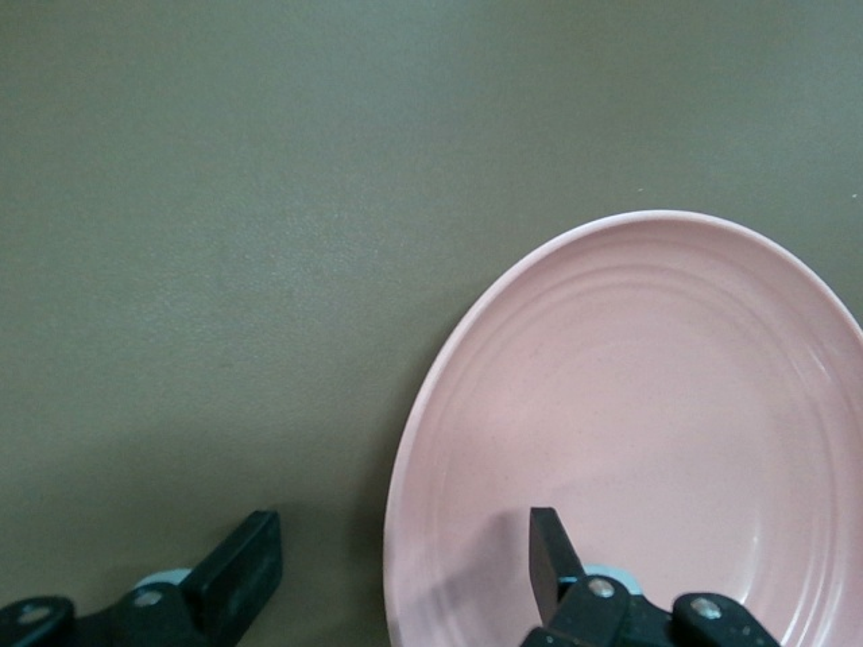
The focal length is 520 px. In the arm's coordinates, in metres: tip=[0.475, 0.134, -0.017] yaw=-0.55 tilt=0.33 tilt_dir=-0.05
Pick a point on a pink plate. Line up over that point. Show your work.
Pink plate: at (654, 380)
Going straight down, the gripper lands at: (403, 526)
Offset right in the image ~ 0.092 m
Offset up in the image ~ 0.043 m
Image right, in the arm's axes = (cos(yaw), sin(yaw)) = (cos(-0.55), sin(-0.55)) = (0.853, -0.523)
Image up, in the arm's axes = (-sin(yaw), cos(yaw)) = (0.523, 0.853)
Move = offset right * image right + offset up * image up = 0.092 * (0.853, -0.523) + 0.043 * (0.523, 0.853) = (0.101, -0.011) m
Target = tip + move = (0.475, 0.134) + (0.101, -0.011) = (0.576, 0.123) m
Distance to move = sqrt(0.101**2 + (-0.011)**2) = 0.102 m
Lined up to begin with (within 0.02 m)? 0.102 >= 0.02, so no
